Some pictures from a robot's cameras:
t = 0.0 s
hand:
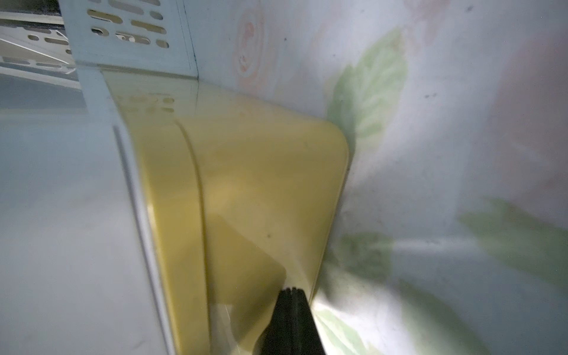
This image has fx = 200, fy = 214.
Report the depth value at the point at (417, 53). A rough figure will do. About 6 cm
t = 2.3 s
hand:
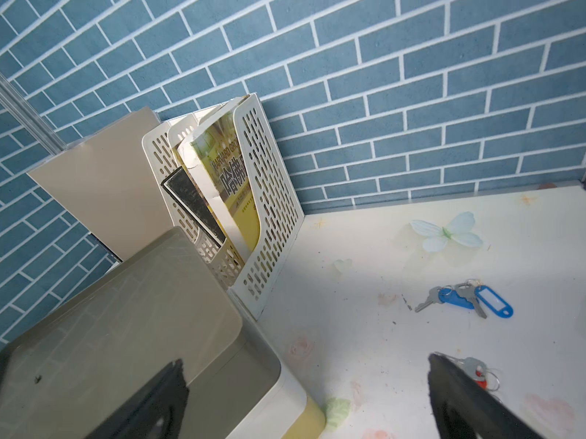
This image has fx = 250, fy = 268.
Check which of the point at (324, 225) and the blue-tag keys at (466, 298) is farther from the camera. The point at (324, 225)
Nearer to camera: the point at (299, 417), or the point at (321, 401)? The point at (299, 417)
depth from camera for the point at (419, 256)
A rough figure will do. About 42 cm
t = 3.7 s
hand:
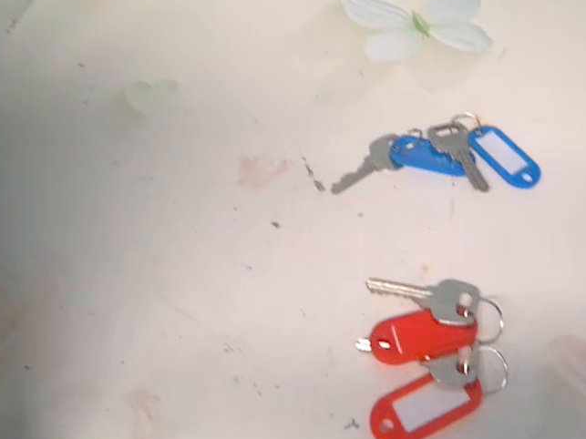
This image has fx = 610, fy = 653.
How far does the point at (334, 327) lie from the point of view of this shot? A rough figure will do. About 29 cm
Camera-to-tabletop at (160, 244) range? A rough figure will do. About 33 cm
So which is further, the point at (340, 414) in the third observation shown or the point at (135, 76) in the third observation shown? The point at (135, 76) in the third observation shown
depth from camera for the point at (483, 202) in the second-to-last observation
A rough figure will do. About 45 cm
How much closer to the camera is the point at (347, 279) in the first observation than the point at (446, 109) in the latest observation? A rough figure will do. 27 cm
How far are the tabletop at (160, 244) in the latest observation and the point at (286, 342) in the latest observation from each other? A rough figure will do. About 9 cm
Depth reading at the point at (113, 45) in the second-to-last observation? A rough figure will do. About 51 cm
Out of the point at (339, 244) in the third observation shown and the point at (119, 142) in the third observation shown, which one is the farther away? The point at (119, 142) in the third observation shown
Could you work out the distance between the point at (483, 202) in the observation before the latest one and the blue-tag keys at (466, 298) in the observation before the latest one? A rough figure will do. About 21 cm
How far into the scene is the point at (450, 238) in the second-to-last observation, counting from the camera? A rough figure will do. About 42 cm
